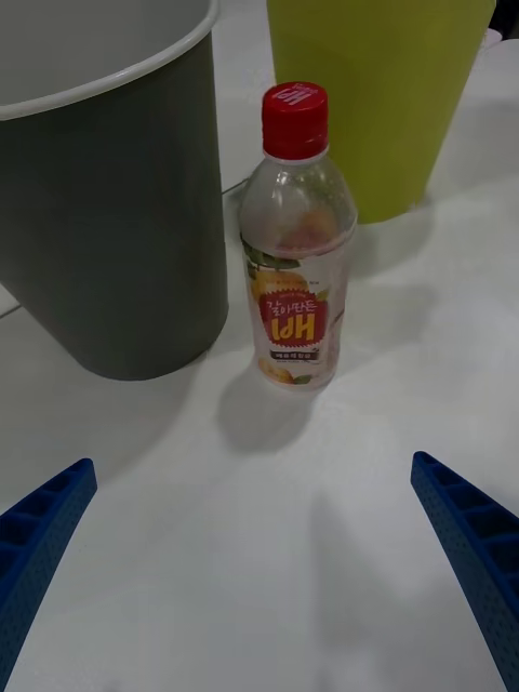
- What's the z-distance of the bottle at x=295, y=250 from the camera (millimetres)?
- 218 millimetres.
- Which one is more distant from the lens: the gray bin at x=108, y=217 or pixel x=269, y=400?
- Pixel x=269, y=400.
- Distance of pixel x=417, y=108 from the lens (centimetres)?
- 35.4 centimetres.
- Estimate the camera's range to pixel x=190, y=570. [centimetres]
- 27.0 centimetres.
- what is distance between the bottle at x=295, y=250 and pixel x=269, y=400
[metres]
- 0.149 metres.
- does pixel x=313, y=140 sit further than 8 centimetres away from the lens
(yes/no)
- Yes.
